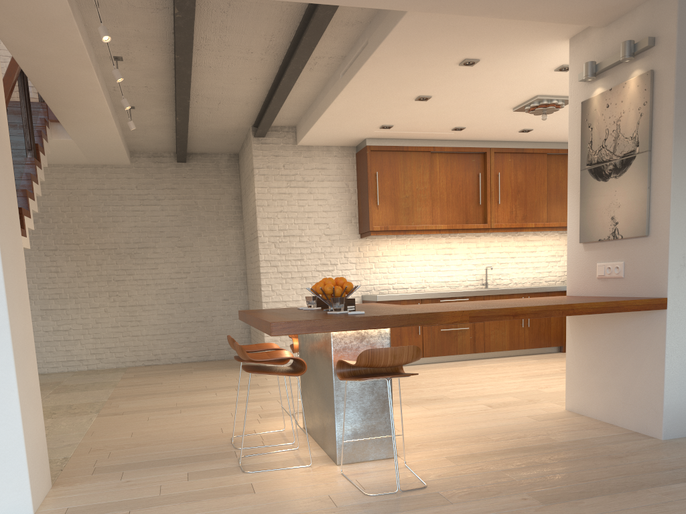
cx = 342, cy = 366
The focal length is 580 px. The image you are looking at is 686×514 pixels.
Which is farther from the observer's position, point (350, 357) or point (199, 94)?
point (199, 94)

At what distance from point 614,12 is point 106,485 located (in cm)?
432

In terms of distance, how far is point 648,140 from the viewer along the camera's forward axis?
12.0ft

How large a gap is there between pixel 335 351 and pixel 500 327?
4.77 m

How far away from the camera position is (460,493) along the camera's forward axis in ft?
9.88

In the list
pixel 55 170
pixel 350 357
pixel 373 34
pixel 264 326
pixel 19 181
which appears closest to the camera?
pixel 264 326

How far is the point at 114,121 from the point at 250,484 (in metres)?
4.66

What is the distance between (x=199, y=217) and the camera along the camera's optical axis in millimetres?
8567

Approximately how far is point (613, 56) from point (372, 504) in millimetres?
3324

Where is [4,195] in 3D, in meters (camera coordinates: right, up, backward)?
(-1.70, 0.86, -2.93)

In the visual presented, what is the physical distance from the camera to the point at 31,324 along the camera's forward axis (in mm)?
3238

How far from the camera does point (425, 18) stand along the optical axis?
153 inches

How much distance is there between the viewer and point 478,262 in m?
8.16

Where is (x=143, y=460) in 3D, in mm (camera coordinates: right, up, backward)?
(-1310, -625, -3840)

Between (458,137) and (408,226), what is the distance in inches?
49.4

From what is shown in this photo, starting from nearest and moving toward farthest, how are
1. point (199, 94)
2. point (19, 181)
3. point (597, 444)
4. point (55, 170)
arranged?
point (597, 444) < point (19, 181) < point (199, 94) < point (55, 170)

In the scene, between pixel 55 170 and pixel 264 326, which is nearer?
pixel 264 326

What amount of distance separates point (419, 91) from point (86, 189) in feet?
16.6

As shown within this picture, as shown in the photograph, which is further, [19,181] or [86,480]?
[19,181]

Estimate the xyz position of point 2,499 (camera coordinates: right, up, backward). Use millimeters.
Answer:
(-1708, -672, -2928)

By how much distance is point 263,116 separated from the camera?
6625 mm

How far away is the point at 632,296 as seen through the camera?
3.93m

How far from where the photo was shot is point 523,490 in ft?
9.87
